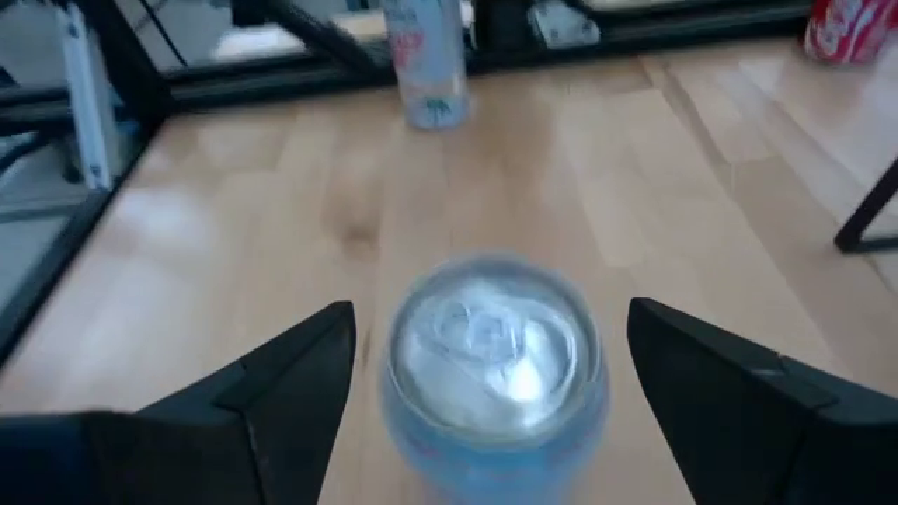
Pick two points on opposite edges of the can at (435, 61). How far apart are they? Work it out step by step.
Real size ≈ 5.4 cm
Edge pixels: (395, 66), (464, 59)
Apparent size = √((464 − 395)² + (66 − 59)²) = 69 px
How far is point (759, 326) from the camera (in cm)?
24.0
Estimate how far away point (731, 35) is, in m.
0.43
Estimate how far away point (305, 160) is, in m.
0.39
